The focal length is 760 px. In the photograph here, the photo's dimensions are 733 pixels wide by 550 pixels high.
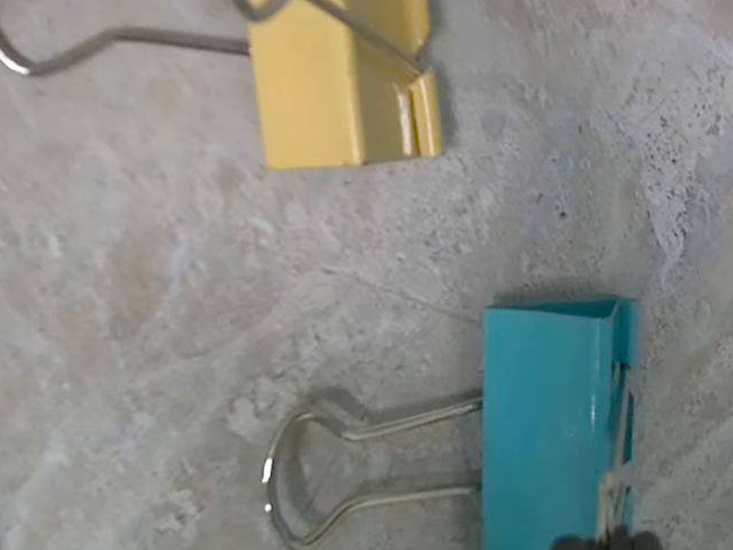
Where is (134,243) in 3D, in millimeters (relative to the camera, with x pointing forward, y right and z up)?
(126, -31, 4)

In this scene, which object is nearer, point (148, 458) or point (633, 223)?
point (148, 458)

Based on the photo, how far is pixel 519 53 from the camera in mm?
144

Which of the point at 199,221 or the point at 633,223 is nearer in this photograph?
the point at 199,221

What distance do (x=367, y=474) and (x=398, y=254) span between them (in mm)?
36

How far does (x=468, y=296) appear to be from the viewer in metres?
0.14

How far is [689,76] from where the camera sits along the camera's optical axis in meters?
0.16

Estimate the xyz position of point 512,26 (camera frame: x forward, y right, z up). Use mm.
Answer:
(143, 28, 44)

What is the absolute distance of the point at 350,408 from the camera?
0.14 m

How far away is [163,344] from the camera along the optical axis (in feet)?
0.42

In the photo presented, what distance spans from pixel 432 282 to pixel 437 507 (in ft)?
0.13

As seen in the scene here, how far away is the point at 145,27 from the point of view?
0.13m

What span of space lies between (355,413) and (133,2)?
0.07 meters

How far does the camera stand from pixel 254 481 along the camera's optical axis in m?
0.13

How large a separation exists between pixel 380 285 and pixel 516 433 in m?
0.03

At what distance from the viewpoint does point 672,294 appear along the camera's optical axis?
0.16 m

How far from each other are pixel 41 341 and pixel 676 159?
120mm

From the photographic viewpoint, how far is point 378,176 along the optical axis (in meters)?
0.14

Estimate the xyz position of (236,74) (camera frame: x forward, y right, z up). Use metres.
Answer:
(0.130, -0.018, 0.029)
